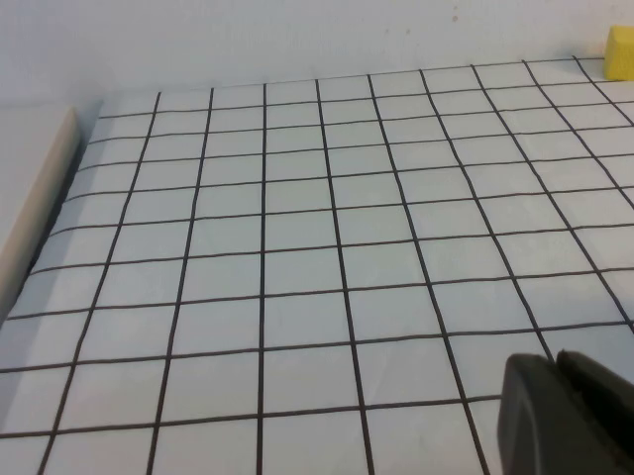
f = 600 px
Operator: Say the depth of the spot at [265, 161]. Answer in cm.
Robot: About 52.0 centimeters from the camera.
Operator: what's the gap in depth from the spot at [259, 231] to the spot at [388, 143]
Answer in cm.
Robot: About 8.6 centimeters further away.
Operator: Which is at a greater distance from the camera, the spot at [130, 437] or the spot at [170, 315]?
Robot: My answer is the spot at [170, 315].
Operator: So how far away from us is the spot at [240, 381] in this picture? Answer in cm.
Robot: Somewhere near 34.5 centimeters.
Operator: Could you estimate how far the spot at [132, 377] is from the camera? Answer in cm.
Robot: I'd estimate 35.1 centimeters.
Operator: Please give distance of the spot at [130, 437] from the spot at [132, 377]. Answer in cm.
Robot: About 4.0 centimeters, straight-line.
